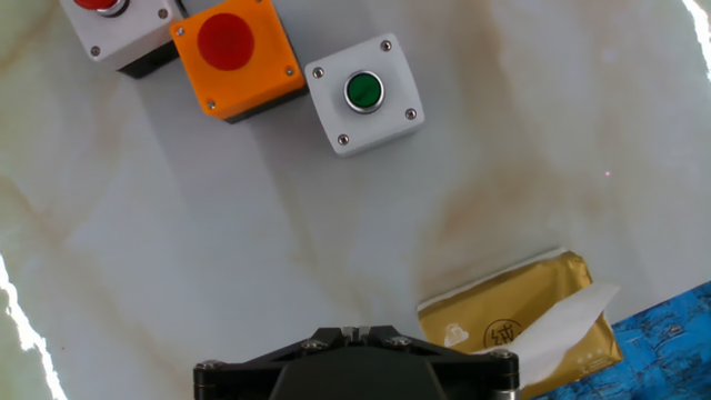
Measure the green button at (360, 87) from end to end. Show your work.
True size ≈ 2.6 cm
Endpoints: (351, 78), (377, 104)
Apparent size = √((377 − 351)² + (104 − 78)²) = 37 px
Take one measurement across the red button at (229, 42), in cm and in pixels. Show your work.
True size ≈ 3.9 cm
Endpoints: (198, 42), (253, 42)
Apparent size = 253 − 198 = 55 px
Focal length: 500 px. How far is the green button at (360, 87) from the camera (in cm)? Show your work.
Depth = focal length × true size / apparent size = 500 × 2.6 / 37 = 35.1 cm
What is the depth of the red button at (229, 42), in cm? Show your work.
Depth = focal length × true size / apparent size = 500 × 3.9 / 55 = 35.5 cm
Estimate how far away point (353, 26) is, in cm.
43.8
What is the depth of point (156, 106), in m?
0.45
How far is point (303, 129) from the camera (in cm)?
44.3
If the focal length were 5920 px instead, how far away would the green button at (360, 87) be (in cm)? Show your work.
Depth = focal length × true size / apparent size = 5920 × 2.6 / 37 = 416.0 cm
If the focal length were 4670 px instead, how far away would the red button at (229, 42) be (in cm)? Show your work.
Depth = focal length × true size / apparent size = 4670 × 3.9 / 55 = 331.1 cm
